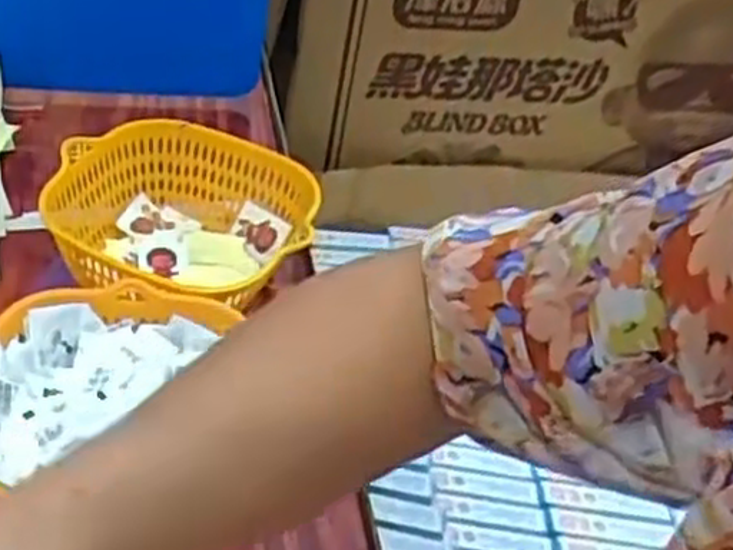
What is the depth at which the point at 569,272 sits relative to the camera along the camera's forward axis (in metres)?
0.322

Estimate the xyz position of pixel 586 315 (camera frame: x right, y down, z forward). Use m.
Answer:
(0.064, 0.012, 0.319)

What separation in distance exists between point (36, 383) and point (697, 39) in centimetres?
69.3

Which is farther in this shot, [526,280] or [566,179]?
[566,179]

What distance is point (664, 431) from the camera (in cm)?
32.5

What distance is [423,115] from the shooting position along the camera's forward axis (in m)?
0.919

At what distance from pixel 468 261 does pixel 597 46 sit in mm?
615

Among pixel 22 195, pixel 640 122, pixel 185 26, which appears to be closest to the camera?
pixel 22 195

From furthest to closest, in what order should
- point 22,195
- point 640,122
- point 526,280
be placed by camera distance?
1. point 640,122
2. point 22,195
3. point 526,280

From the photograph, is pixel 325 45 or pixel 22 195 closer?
pixel 22 195

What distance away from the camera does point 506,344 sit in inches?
13.34

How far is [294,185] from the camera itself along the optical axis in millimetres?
619

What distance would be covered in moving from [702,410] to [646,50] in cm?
68.6

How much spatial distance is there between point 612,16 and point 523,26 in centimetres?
7.6

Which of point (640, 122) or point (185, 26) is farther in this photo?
point (640, 122)

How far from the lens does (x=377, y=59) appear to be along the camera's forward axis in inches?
34.41

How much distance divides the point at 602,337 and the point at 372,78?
0.611 m

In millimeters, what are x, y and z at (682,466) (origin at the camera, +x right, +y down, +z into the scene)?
(93, 57, 327)

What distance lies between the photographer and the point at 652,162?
99.5 cm

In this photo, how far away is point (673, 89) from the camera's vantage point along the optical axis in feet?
3.139

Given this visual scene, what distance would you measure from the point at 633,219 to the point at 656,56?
2.183 ft

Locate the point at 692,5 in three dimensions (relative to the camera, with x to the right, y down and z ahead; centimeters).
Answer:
(27.5, -23.4, 90.9)

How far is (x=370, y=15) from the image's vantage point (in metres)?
0.849
